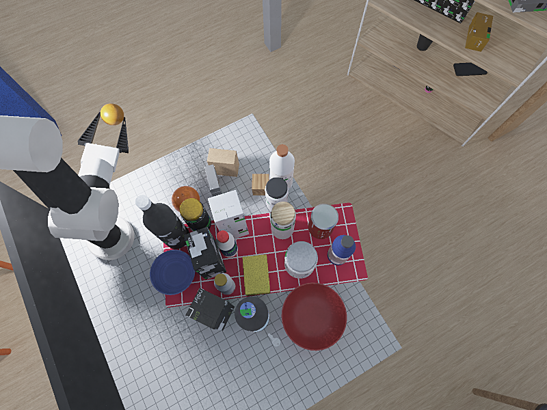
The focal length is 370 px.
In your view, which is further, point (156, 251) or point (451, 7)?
point (451, 7)

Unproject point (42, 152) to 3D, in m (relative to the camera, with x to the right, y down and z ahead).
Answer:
(-0.421, -0.095, 0.678)

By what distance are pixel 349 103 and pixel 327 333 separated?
1.483 metres

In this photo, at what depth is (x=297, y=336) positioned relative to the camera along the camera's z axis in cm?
97.9

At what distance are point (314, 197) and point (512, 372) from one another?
1.184m

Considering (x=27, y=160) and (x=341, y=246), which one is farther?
(x=341, y=246)

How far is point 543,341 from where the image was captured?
1.686 metres

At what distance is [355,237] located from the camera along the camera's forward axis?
3.581 ft

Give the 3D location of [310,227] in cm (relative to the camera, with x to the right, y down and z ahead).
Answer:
(10.5, 6.5, 105.1)

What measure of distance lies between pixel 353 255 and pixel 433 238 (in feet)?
3.146

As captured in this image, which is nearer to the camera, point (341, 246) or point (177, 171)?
point (341, 246)

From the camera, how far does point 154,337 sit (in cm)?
100.5

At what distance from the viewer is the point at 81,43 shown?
2.283 m

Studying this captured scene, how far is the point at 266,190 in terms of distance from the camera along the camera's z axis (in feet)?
3.321

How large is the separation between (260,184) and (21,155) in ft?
1.980

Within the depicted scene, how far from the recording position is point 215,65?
221.9 cm

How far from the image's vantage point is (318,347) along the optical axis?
0.953m
